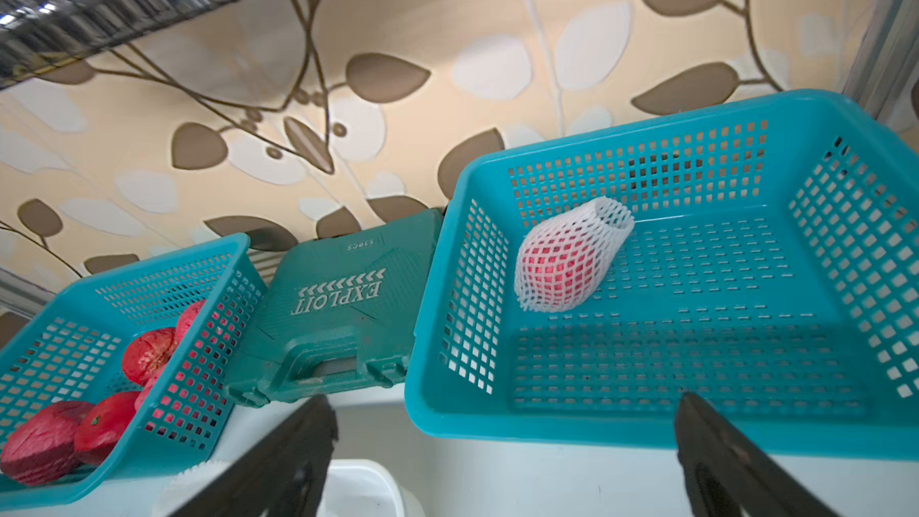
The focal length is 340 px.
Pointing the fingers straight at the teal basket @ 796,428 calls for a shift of 5.6 inches right and 2.7 inches down.
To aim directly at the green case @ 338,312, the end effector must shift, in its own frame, down.
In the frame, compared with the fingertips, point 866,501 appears lower.
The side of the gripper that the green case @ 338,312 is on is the left.
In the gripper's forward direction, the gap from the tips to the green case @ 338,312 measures 9.1 inches.
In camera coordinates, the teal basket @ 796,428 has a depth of 6.5 inches.
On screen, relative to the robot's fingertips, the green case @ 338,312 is higher.
